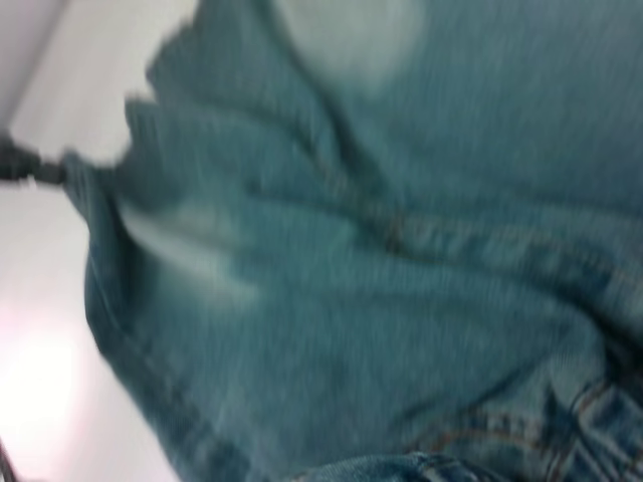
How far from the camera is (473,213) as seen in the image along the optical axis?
289mm

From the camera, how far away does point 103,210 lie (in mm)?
503

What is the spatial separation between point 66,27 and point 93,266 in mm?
397

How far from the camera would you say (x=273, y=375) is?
33.8 cm

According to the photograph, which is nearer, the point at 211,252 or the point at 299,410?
the point at 299,410

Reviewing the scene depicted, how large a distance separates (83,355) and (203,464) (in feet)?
0.586

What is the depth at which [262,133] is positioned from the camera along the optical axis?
410 millimetres

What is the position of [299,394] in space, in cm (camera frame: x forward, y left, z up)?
(32.1, 1.5, -8.0)

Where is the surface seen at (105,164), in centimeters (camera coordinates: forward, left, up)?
(56.0, 20.3, 7.2)

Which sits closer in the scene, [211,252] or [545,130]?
[545,130]

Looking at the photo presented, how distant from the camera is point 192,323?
401mm

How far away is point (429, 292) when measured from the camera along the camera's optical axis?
288 millimetres

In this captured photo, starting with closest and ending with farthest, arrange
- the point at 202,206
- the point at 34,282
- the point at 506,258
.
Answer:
1. the point at 506,258
2. the point at 202,206
3. the point at 34,282

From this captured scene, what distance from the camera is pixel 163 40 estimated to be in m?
0.556

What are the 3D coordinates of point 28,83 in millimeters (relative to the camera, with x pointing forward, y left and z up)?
(764, 372, 198)

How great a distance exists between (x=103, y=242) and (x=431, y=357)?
0.315m

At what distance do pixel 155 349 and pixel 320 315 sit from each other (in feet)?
0.489

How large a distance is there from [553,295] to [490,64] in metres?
0.125

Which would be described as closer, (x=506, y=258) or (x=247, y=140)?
(x=506, y=258)

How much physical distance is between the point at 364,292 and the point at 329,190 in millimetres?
72

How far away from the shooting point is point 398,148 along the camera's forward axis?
330 millimetres

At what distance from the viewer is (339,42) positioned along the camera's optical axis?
0.392 m

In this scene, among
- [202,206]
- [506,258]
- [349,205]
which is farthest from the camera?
[202,206]
